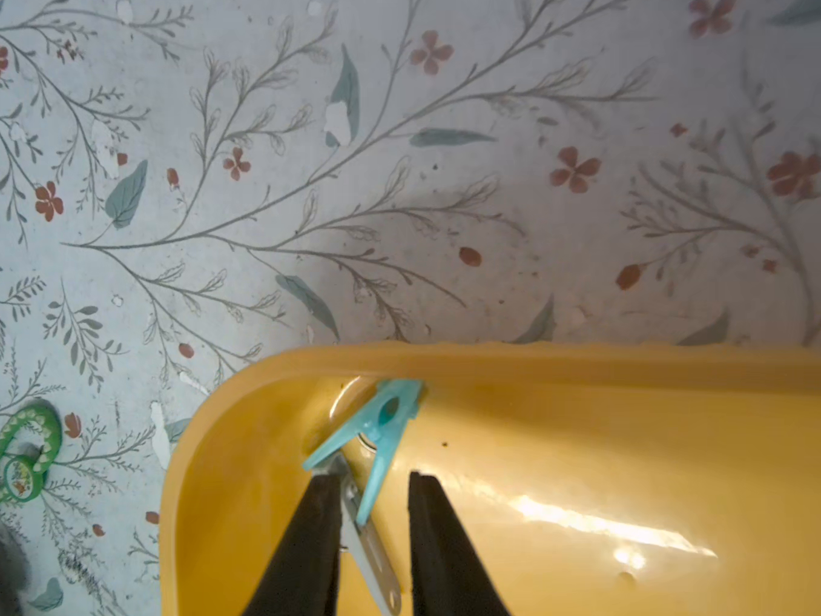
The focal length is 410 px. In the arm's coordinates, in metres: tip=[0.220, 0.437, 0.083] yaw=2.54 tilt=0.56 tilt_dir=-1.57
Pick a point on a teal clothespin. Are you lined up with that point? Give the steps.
Teal clothespin: pixel (378, 422)
Where the gripper would land: (427, 418)
Gap right in the picture ≈ -0.015 m
Gap up in the picture ≈ 0.001 m
Picture right, in the arm's axes = (cos(yaw), sin(yaw)) = (cos(2.54), sin(2.54)) = (-0.824, 0.566)
Picture up, in the arm's axes = (-sin(yaw), cos(yaw)) = (-0.566, -0.824)
Move = gap right · picture right + gap up · picture up = -0.015 · (-0.824, 0.566) + 0.001 · (-0.566, -0.824) = (0.012, -0.009) m
New position = tip + move = (0.220, 0.437) + (0.012, -0.009) = (0.232, 0.428) m
Length of the move = √(0.012² + (-0.009)²) = 0.015 m
Lined up (within 0.02 m)? 0.015 < 0.02, so yes
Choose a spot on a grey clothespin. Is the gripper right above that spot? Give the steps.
Grey clothespin: pixel (372, 563)
Where the gripper would land: (427, 418)
Gap right in the picture ≈ -0.018 m
Gap up in the picture ≈ -0.048 m
Picture right, in the arm's axes = (cos(yaw), sin(yaw)) = (cos(2.54), sin(2.54)) = (-0.824, 0.566)
Picture up, in the arm's axes = (-sin(yaw), cos(yaw)) = (-0.566, -0.824)
Move = gap right · picture right + gap up · picture up = -0.018 · (-0.824, 0.566) + (-0.048) · (-0.566, -0.824) = (0.042, 0.029) m
New position = tip + move = (0.220, 0.437) + (0.042, 0.029) = (0.262, 0.466) m
Length of the move = √(0.042² + 0.029²) = 0.051 m
Lined up (within 0.02 m)? 0.051 ≥ 0.02, so no
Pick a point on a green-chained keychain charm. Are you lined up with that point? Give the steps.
Green-chained keychain charm: pixel (17, 467)
Where the gripper would land: (427, 418)
Gap right in the picture ≈ -0.209 m
Gap up in the picture ≈ -0.046 m
Picture right, in the arm's axes = (cos(yaw), sin(yaw)) = (cos(2.54), sin(2.54)) = (-0.824, 0.566)
Picture up, in the arm's axes = (-sin(yaw), cos(yaw)) = (-0.566, -0.824)
Move = gap right · picture right + gap up · picture up = -0.209 · (-0.824, 0.566) + (-0.046) · (-0.566, -0.824) = (0.198, -0.080) m
New position = tip + move = (0.220, 0.437) + (0.198, -0.080) = (0.418, 0.357) m
Length of the move = √(0.198² + (-0.080)²) = 0.214 m
Lined up (within 0.02 m)? 0.214 ≥ 0.02, so no
